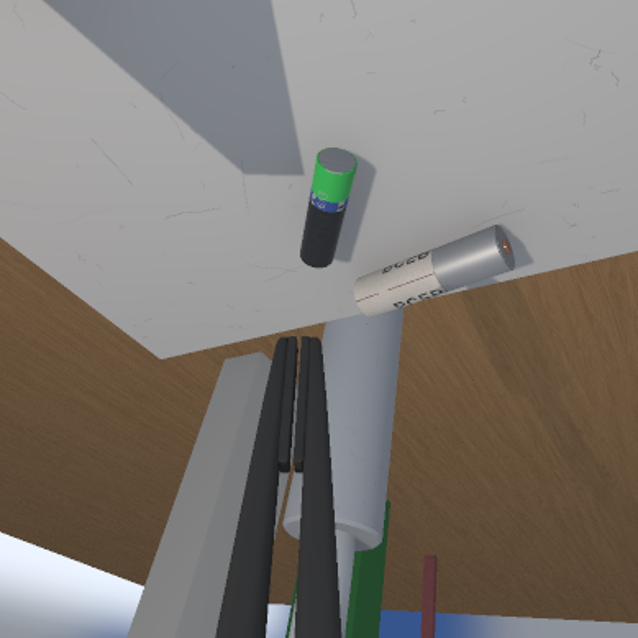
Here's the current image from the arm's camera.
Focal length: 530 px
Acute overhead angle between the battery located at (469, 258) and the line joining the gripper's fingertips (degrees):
38 degrees
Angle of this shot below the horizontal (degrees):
36 degrees
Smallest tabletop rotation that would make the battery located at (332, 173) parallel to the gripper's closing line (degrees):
80 degrees
